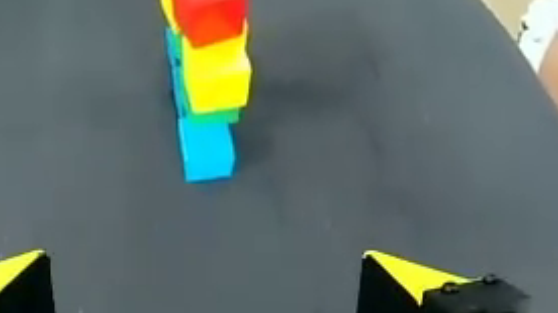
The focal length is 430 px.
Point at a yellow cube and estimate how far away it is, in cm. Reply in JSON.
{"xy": [215, 87], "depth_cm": 21.8}
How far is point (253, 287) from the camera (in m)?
0.23
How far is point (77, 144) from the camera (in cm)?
28.5
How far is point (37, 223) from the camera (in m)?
0.25
